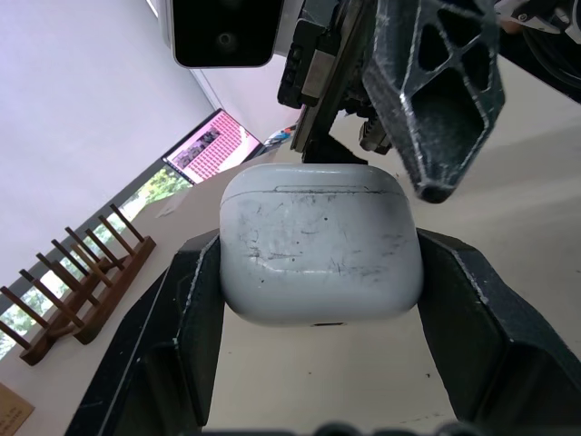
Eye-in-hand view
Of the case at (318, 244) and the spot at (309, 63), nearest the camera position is the case at (318, 244).
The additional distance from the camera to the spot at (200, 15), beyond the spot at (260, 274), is 4.2 cm.
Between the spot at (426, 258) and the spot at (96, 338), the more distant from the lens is the spot at (96, 338).
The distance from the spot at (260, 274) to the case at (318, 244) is 1.5 cm.
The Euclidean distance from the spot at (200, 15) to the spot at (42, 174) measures 83.3 cm.
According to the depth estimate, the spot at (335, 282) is 8.1 cm from the camera.
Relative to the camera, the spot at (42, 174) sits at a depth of 77.5 cm.
